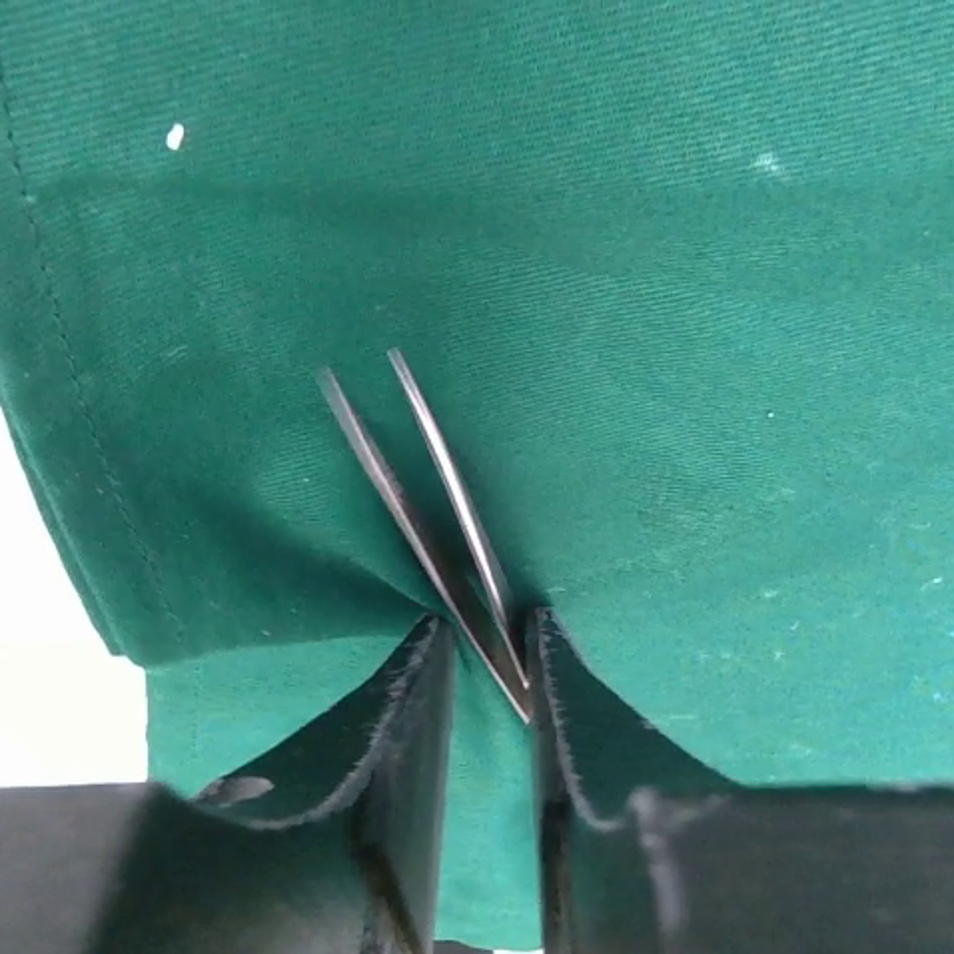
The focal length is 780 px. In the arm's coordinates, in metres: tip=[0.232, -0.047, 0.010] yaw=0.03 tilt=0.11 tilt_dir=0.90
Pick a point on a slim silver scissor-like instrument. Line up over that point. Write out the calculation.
Slim silver scissor-like instrument: at (489, 627)
Where the gripper would land: (493, 613)
Offset right in the picture ≈ -0.001 m
Offset up in the picture ≈ 0.002 m
Picture right, in the arm's axes = (cos(yaw), sin(yaw)) = (cos(0.03), sin(0.03)) = (1.000, 0.030)
Picture up, in the arm's axes = (-sin(yaw), cos(yaw)) = (-0.030, 1.000)
Move = offset right × picture right + offset up × picture up = -0.001 × (1.000, 0.030) + 0.002 × (-0.030, 1.000) = (-0.001, 0.002) m
Goal = tip + move = (0.232, -0.047) + (-0.001, 0.002) = (0.231, -0.045) m
Distance to move = √((-0.001)² + 0.002²) = 0.002 m
Lined up to begin with (within 0.02 m)? 0.002 < 0.02, so yes
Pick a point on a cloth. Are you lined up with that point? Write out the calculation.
Cloth: at (769, 298)
Where the gripper would land: (493, 613)
Offset right in the picture ≈ 0.037 m
Offset up in the picture ≈ 0.069 m
Picture right, in the arm's axes = (cos(yaw), sin(yaw)) = (cos(0.03), sin(0.03)) = (1.000, 0.030)
Picture up, in the arm's axes = (-sin(yaw), cos(yaw)) = (-0.030, 1.000)
Move = offset right × picture right + offset up × picture up = 0.037 × (1.000, 0.030) + 0.069 × (-0.030, 1.000) = (0.035, 0.070) m
Goal = tip + move = (0.232, -0.047) + (0.035, 0.070) = (0.267, 0.023) m
Distance to move = √(0.035² + 0.070²) = 0.078 m
Lined up (within 0.02 m)? 0.078 ≥ 0.02, so no
